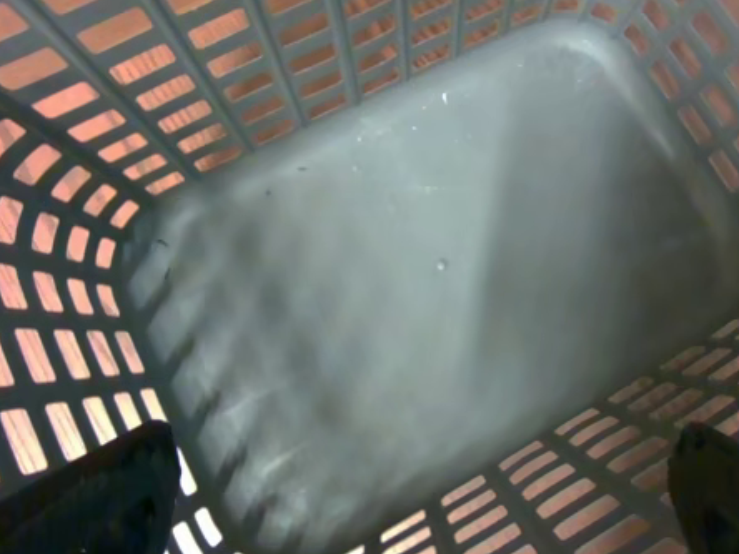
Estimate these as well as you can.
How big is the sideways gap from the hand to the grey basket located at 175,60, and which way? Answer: Left 10.4 cm
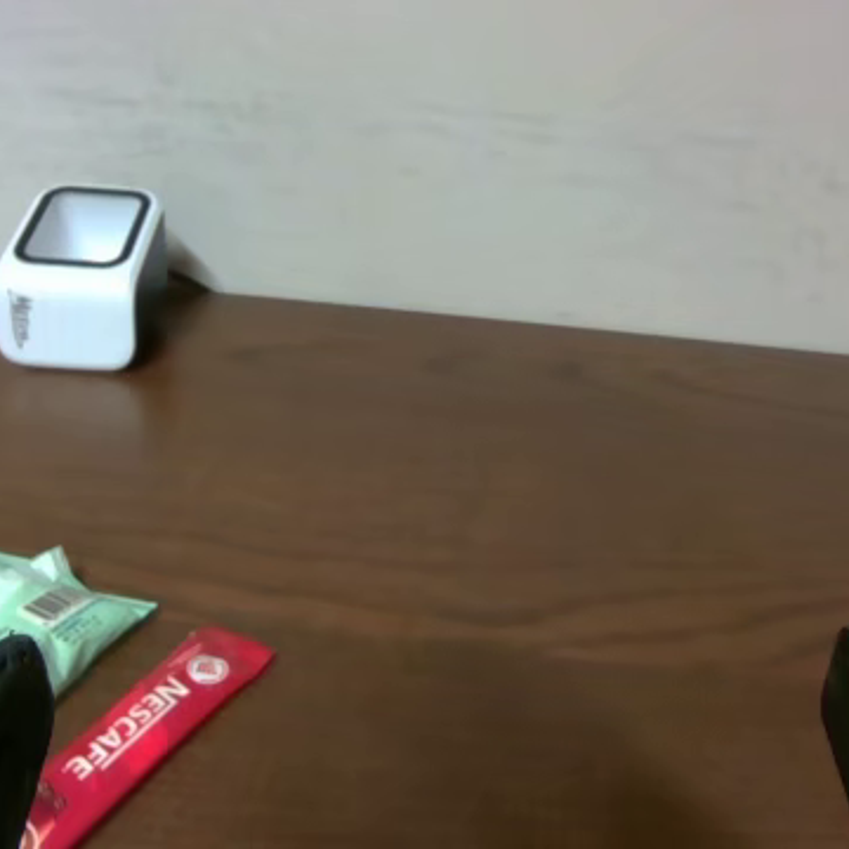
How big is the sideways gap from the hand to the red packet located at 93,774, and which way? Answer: Left 10.8 cm
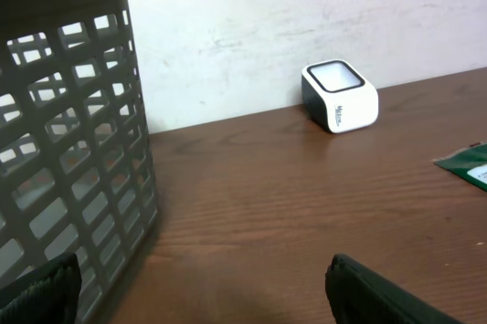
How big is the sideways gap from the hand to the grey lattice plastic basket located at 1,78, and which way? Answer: Left 10.0 cm
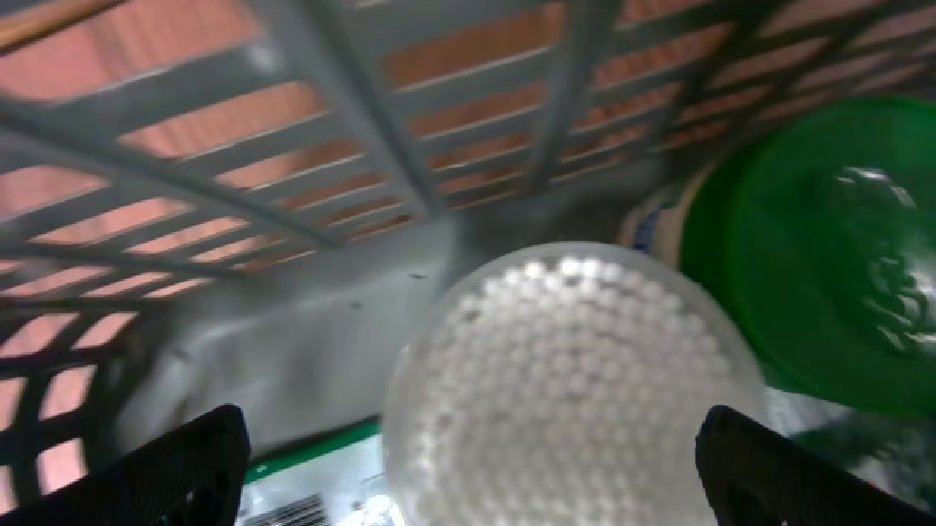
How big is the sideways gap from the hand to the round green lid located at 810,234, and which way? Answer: Right 7.3 cm
